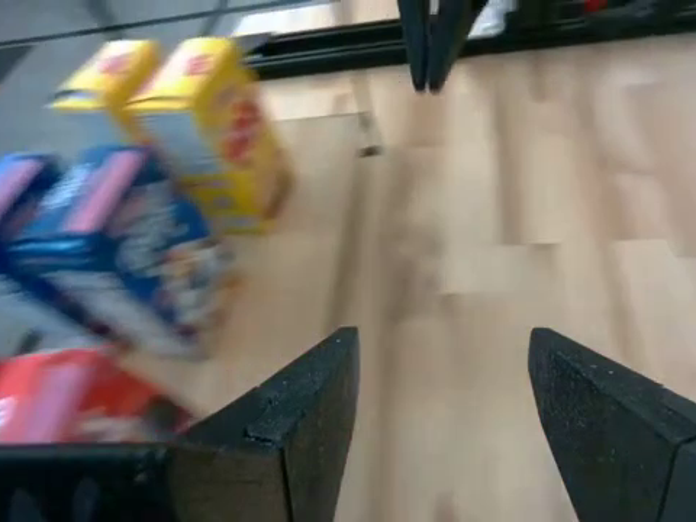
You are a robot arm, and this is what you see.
how far is it the blue cereal box seen at (x=116, y=239) to the yellow cereal box seen at (x=94, y=94)
Give it in centimetres.
Answer:
11.9 cm
please estimate depth for the blue cereal box seen at (x=116, y=239)
Give it in centimetres.
Answer:
23.3 cm
Would the blue cereal box seen at (x=116, y=239) go between two walls 5 cm apart?
Answer:
No
Distance of the yellow cereal box seen at (x=94, y=94) from the lens (centimetres)?
Answer:
28.8 cm
Sanity check: how long is the blue cereal box seen at (x=116, y=239) really (centimetres)?
Answer:
12.2 cm
